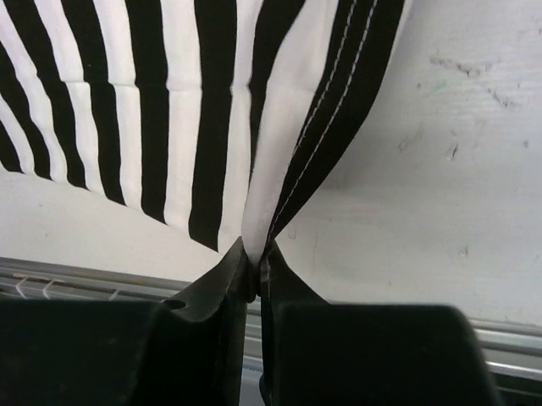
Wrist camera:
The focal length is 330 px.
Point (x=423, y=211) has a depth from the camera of 17 cm.
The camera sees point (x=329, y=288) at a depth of 22 cm.
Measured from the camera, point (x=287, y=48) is 13 cm away.
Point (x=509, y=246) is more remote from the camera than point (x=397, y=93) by 2 cm.
